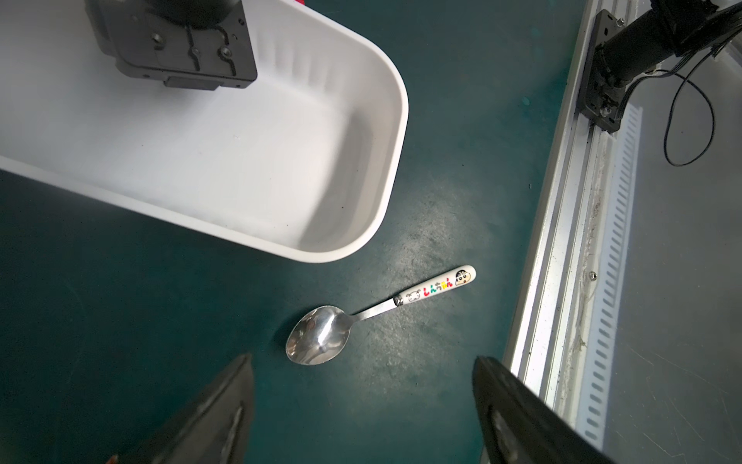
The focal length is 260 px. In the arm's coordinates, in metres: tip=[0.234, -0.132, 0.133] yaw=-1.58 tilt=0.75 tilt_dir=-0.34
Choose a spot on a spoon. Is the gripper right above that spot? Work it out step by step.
Spoon: pixel (318, 339)
Spot straight below the gripper: (327, 331)
Error right in the picture ~ -0.007 m
Error up in the picture ~ -0.004 m
Picture right, in the arm's axes = (cos(yaw), sin(yaw)) = (cos(-1.58), sin(-1.58)) = (-0.009, -1.000)
Picture up, in the arm's axes = (-sin(yaw), cos(yaw)) = (1.000, -0.009)
Move = error right * picture right + error up * picture up = -0.007 * (-0.009, -1.000) + (-0.004) * (1.000, -0.009) = (-0.004, 0.007) m
New position = tip + move = (0.234, -0.132) + (-0.004, 0.007) = (0.230, -0.125) m
Length of the move = sqrt((-0.004)**2 + 0.007**2) = 0.008 m
Lined up (within 0.02 m)? 0.008 < 0.02, so yes
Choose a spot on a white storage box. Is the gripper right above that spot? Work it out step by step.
White storage box: pixel (266, 165)
Spot straight below the gripper: (327, 331)
Error right in the picture ~ -0.052 m
Error up in the picture ~ 0.124 m
Picture right, in the arm's axes = (cos(yaw), sin(yaw)) = (cos(-1.58), sin(-1.58)) = (-0.009, -1.000)
Picture up, in the arm's axes = (-sin(yaw), cos(yaw)) = (1.000, -0.009)
Move = error right * picture right + error up * picture up = -0.052 * (-0.009, -1.000) + 0.124 * (1.000, -0.009) = (0.124, 0.051) m
New position = tip + move = (0.234, -0.132) + (0.124, 0.051) = (0.358, -0.081) m
Length of the move = sqrt(0.124**2 + 0.051**2) = 0.134 m
Lined up (within 0.02 m)? 0.134 >= 0.02, so no
